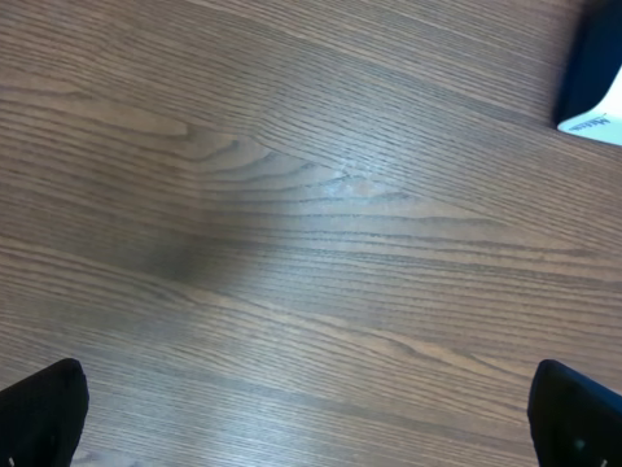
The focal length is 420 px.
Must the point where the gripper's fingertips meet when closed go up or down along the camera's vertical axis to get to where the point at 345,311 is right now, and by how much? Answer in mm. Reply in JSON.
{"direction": "down", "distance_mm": 34}

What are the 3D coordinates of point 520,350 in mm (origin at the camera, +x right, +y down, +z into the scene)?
(197, 111, 399)

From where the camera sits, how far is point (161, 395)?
0.349 m

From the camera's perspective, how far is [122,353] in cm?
33.9

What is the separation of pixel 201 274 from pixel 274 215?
0.249ft

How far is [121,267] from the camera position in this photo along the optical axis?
330mm

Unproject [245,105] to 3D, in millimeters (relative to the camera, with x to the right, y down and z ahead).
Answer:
(-52, -100, 330)

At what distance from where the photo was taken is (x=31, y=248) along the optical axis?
31.7cm

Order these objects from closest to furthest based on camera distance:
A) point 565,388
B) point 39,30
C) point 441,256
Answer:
point 565,388 < point 39,30 < point 441,256

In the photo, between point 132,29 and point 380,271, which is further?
point 380,271

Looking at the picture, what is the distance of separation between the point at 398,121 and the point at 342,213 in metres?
0.089

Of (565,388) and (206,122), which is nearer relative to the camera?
(565,388)

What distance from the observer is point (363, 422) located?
0.382 m

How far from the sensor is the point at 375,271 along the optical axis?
365 millimetres

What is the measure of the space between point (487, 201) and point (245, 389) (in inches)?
10.53

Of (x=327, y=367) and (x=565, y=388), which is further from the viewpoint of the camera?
(x=327, y=367)

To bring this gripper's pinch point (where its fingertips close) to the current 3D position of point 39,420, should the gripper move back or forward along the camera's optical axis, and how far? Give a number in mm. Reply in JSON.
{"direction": "back", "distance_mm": 19}

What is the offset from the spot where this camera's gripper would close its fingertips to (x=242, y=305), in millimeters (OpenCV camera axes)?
(-54, 26, 255)

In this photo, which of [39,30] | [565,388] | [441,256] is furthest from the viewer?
[441,256]

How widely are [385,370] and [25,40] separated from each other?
1.275 ft

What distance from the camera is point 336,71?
338 millimetres

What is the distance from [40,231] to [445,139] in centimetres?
33.4

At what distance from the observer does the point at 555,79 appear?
36.9cm

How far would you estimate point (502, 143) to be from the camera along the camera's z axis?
1.209 feet

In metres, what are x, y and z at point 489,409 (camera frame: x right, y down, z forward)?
(0.169, 0.167, 0.401)

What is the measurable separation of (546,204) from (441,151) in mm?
113

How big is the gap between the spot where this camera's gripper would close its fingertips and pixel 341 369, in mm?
291
